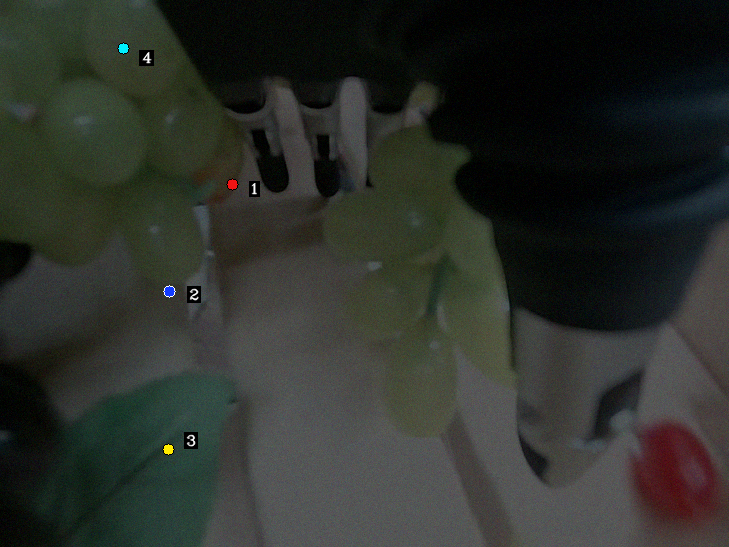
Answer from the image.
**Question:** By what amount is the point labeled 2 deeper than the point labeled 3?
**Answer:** 0.033 meters

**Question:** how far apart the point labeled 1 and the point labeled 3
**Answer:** 0.105 meters

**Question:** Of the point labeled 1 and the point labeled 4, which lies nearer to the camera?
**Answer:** The point labeled 4

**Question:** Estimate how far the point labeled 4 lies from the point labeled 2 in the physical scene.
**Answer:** 0.090 meters

